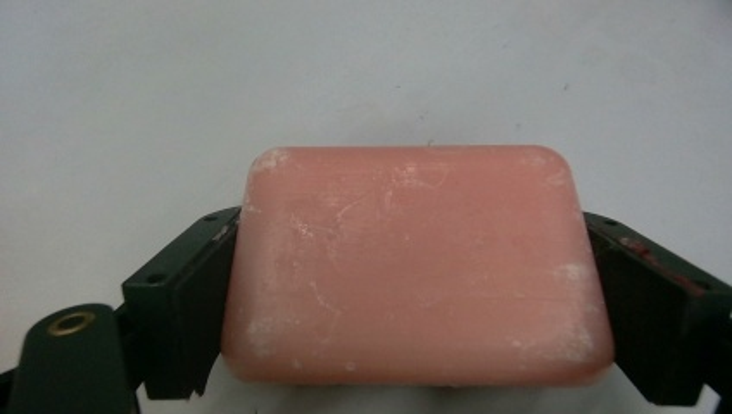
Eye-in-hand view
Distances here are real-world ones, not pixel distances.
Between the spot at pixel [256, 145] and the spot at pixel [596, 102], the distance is 4.5 inches.
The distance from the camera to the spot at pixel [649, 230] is 4.2 inches.
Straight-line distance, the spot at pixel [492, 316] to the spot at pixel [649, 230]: 2.8 inches.
